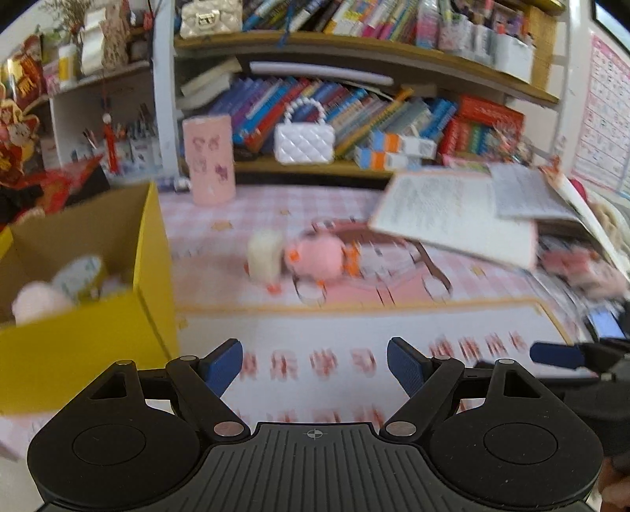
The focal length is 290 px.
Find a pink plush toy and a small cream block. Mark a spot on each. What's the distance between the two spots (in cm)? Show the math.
Pink plush toy: at (315, 258), depth ≈ 33.8 cm
Small cream block: at (264, 261), depth ≈ 33.2 cm
Difference in the image plane ≈ 5.7 cm
Depth difference = 33.8 - 33.2 = 0.6 cm
Total distance = √(difference in the image plane² + depth difference²) = √(5.7² + 0.6²) = 5.7 cm
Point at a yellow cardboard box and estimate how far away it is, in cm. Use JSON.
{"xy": [82, 335], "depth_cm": 15.1}
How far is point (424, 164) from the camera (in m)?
0.62
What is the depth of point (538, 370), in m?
0.25
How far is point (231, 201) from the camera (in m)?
0.53
